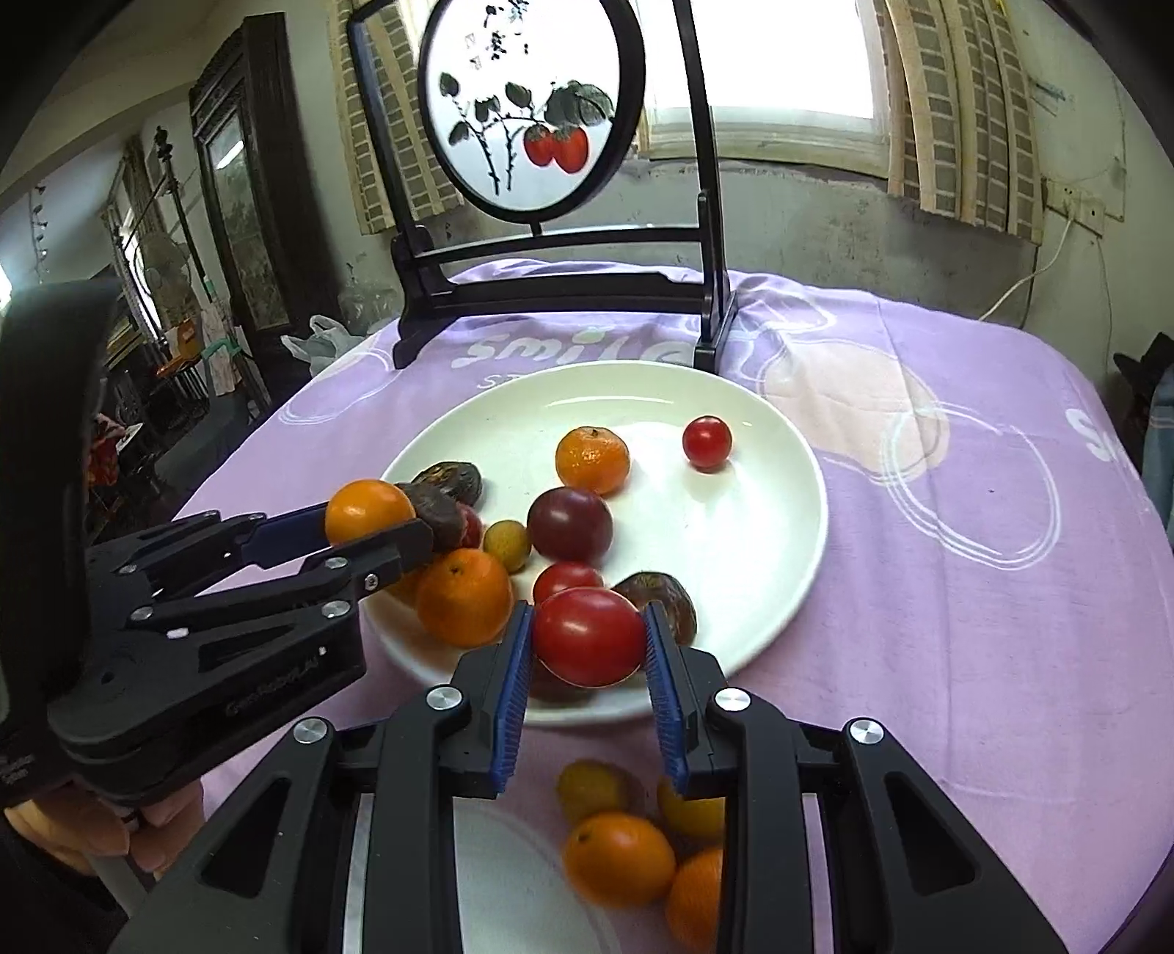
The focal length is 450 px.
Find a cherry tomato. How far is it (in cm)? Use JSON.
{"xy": [588, 634], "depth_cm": 10.7}
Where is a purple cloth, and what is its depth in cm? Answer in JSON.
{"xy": [919, 637], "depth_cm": 16.8}
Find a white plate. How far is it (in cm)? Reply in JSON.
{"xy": [739, 534], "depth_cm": 22.8}
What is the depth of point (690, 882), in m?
0.102
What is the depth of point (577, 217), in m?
0.930
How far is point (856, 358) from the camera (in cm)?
31.5
